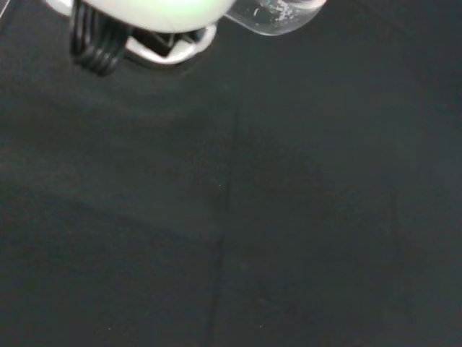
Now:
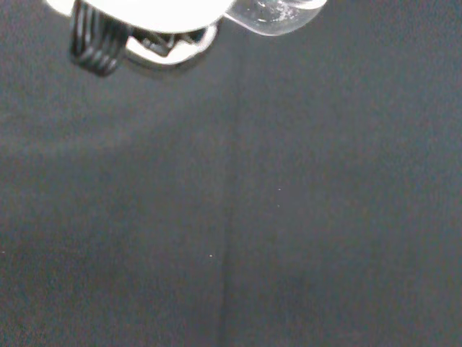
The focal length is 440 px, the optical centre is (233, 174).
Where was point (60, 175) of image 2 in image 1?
[145, 123]
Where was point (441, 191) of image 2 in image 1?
[351, 172]
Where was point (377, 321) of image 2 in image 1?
[308, 235]
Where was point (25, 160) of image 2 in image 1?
[127, 112]
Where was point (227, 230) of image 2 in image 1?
[231, 171]
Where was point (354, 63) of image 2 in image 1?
[309, 86]
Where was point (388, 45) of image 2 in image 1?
[330, 79]
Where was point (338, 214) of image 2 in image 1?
[292, 174]
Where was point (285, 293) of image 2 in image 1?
[260, 210]
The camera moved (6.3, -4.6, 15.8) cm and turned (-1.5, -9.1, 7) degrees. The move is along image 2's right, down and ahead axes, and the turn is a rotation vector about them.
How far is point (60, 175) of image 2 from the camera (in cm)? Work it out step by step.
In image 1: (145, 123)
Lens distortion: small
With the camera's turn undone = (145, 123) rotated by (1.5, 9.1, -7) degrees = (210, 119)
Parallax in x = 210 − 60 = 150 px
Pixels from centre = 210 − 233 = -23 px
Depth = (focal length × move right − pixels from centre × move ahead) / parallax = (440 × 6.3 − (-23) × 15.8) / 150 = (2772 − (-363.4)) / 150 = 3135.4 / 150 = 20.9 cm
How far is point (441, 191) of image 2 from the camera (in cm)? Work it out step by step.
In image 1: (351, 172)
Lens distortion: small
With the camera's turn undone = (351, 172) rotated by (1.5, 9.1, -7) degrees = (428, 140)
Parallax in y = 140 − 191 = -51 px
Pixels from centre = 140 − 174 = -34 px
Depth = (focal length × move down − pixels from centre × move ahead) / parallax = (440 × (-4.6) − (-34) × 15.8) / (-51) = (-2024 − (-537.2)) / (-51) = -1486.8 / (-51) = 29.2 cm
